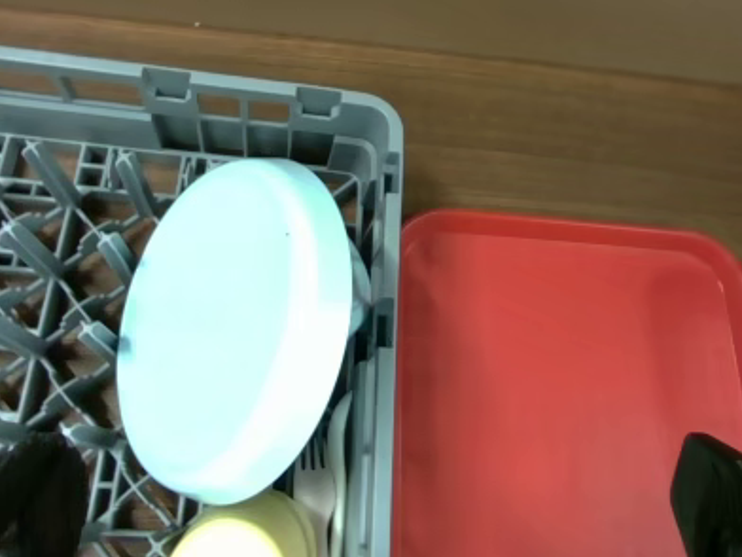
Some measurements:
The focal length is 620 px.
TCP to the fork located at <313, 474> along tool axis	20.1 cm
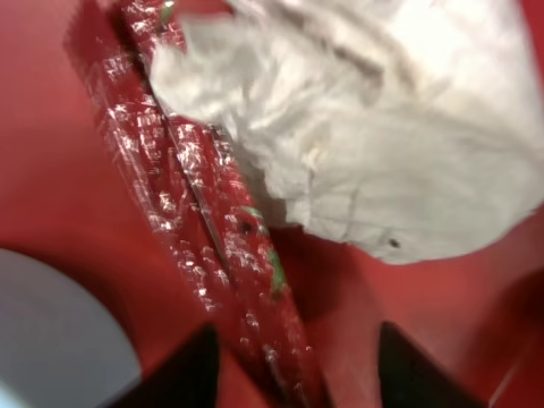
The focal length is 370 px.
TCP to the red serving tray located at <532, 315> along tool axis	1.9 cm
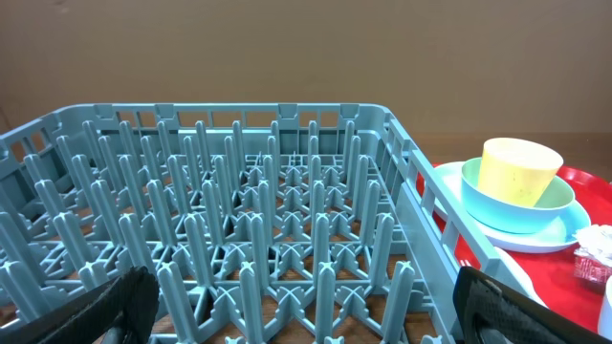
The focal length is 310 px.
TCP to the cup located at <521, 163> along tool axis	23.2 cm
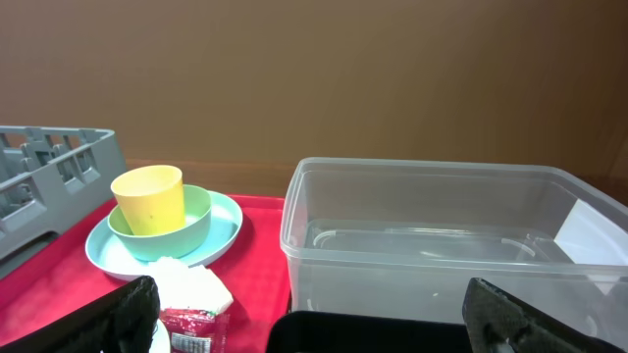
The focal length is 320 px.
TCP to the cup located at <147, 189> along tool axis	24.2 cm
